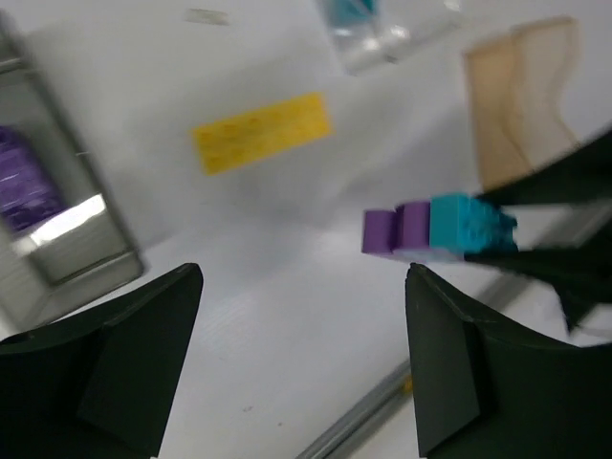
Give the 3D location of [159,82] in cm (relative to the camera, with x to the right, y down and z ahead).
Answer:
(-11.0, -11.3, 27.9)

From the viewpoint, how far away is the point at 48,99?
0.253m

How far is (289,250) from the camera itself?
34.2 centimetres

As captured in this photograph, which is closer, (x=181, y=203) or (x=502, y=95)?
(x=181, y=203)

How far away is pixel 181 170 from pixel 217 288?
0.102m

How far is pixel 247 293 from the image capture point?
0.332 metres

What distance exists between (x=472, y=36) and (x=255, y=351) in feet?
1.271

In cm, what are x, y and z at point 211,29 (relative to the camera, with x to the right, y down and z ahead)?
(-7.3, -15.8, 28.8)

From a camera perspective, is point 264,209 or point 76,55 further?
point 264,209

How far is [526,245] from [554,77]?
0.205m

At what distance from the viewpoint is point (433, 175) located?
396 mm

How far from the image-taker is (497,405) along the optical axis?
0.069 meters

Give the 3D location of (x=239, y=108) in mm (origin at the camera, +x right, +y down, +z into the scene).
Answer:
(-54, -102, 306)

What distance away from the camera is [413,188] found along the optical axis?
0.388 metres

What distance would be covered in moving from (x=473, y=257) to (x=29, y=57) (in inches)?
12.33

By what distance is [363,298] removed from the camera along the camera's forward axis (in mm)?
384

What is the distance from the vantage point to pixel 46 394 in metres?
0.063

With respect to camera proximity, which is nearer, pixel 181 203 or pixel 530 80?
pixel 181 203

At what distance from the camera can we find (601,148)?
0.174 meters

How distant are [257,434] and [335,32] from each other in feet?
1.241

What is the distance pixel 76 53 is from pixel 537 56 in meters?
0.468

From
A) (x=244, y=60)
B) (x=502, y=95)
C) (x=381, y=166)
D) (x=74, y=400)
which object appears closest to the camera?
(x=74, y=400)

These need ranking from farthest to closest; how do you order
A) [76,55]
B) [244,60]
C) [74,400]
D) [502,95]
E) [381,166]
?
1. [502,95]
2. [381,166]
3. [244,60]
4. [76,55]
5. [74,400]
